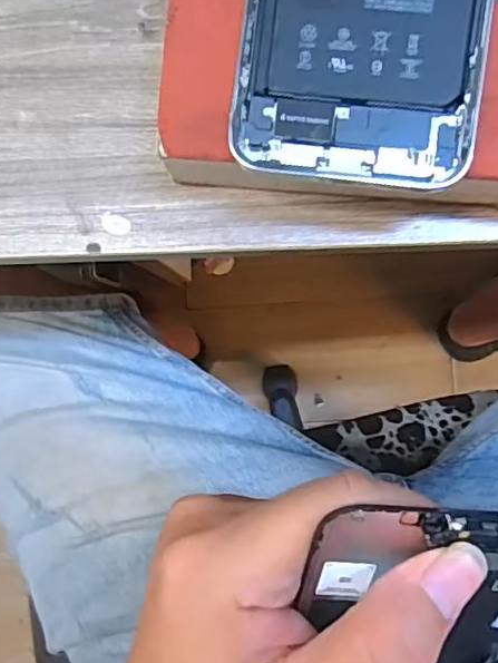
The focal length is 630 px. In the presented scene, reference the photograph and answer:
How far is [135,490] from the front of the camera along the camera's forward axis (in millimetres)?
413

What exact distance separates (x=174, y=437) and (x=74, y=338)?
4.16 inches

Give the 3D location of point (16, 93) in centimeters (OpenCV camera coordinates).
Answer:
(-9.6, -9.8, 25.9)

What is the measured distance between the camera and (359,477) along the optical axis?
0.582 feet

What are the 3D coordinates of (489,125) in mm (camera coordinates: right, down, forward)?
(78, -66, 208)

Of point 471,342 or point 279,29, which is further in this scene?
point 471,342

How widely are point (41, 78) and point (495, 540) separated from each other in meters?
0.237

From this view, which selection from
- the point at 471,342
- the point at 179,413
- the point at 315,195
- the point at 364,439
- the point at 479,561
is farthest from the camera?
the point at 471,342

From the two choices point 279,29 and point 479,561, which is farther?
point 279,29

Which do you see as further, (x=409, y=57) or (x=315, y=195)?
(x=315, y=195)

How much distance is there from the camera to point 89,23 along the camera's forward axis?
10.14 inches

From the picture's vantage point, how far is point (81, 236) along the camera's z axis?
10.07 inches

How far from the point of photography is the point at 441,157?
204mm

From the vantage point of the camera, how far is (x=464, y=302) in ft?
3.028

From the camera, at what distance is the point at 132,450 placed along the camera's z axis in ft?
1.373

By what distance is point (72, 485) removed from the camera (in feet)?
1.356

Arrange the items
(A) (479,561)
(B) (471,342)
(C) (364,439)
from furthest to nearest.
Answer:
(B) (471,342) → (C) (364,439) → (A) (479,561)

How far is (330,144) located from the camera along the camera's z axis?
20.7 centimetres

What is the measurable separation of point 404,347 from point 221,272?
30.4cm

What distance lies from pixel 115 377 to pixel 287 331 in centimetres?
55.9

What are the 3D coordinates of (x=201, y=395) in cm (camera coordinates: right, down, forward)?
(-3.5, 4.6, 45.0)

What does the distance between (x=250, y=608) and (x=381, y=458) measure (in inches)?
14.64

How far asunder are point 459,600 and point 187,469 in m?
0.273
